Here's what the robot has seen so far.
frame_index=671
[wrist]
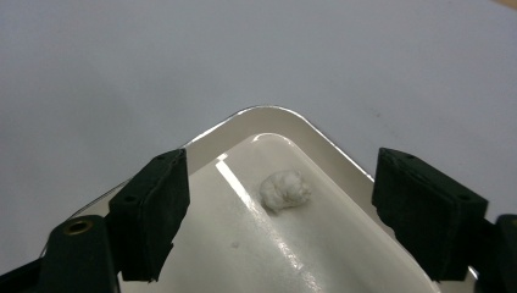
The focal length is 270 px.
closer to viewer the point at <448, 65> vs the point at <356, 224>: point at <356, 224>
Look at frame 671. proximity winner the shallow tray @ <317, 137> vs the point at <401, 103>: shallow tray @ <317, 137>
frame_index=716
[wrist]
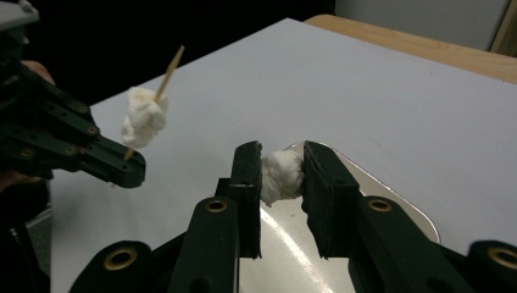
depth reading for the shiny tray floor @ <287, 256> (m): 0.206
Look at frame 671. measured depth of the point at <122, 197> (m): 0.066
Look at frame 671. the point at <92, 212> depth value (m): 0.114
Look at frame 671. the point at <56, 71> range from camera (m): 0.210
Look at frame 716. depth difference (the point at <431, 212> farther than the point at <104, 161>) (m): 0.033
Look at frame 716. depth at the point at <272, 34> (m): 0.543
